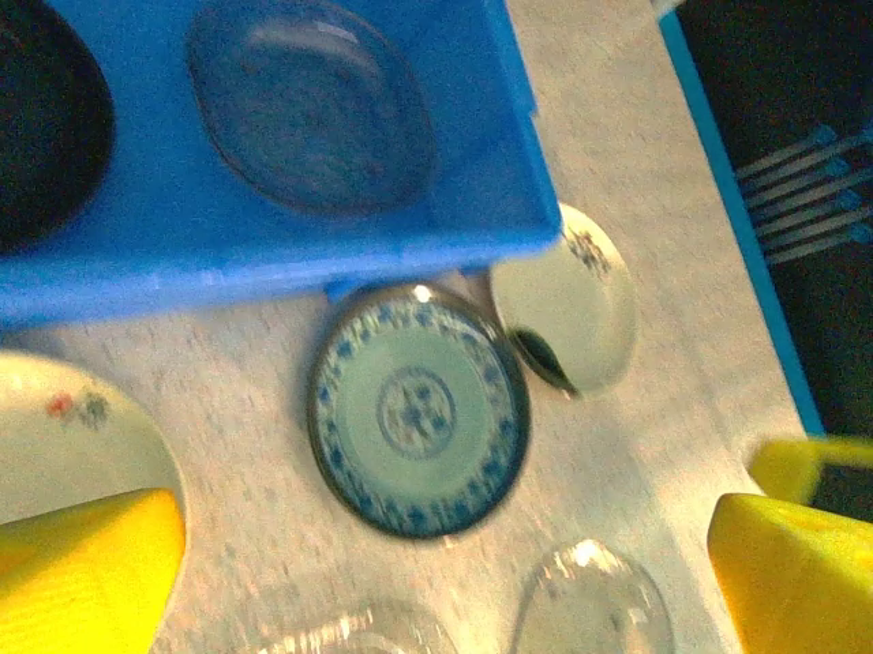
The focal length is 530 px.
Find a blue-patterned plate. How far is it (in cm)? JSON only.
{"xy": [416, 409], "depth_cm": 32.1}
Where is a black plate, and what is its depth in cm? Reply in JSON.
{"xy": [41, 123], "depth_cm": 23.6}
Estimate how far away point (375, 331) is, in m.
0.315
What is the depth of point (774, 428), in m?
0.539
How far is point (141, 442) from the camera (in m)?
0.233
